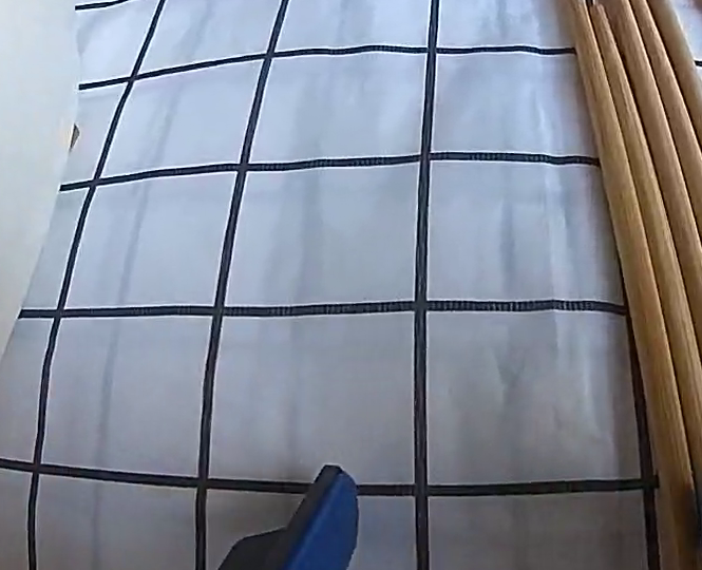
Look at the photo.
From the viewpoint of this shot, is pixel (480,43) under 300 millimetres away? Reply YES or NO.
YES
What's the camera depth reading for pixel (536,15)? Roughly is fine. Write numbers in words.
One hundred seventy-four millimetres
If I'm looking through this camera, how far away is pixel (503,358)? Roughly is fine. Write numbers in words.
One hundred thirty-two millimetres
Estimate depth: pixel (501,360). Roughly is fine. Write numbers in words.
One hundred thirty-two millimetres
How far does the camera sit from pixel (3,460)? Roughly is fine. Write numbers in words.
One hundred forty-five millimetres
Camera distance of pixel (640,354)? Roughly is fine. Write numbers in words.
One hundred twenty-six millimetres
